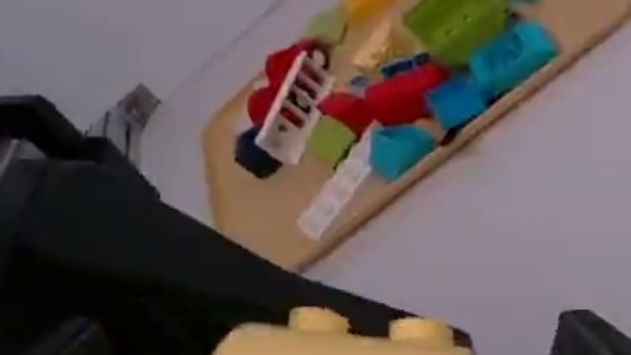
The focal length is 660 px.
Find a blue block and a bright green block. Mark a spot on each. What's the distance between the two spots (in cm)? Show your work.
Blue block: pixel (514, 58), depth ≈ 44.8 cm
Bright green block: pixel (330, 142), depth ≈ 52.2 cm
Gap in the image plane ≈ 13.8 cm
Depth gap = 52.2 - 44.8 = 7.4 cm
Total distance = sqrt(gap in the image plane^2 + depth gap^2) = sqrt(13.8^2 + 7.4^2) = 15.7 cm
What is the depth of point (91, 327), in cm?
9.0
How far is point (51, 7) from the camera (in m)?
0.754
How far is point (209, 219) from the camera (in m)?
0.608
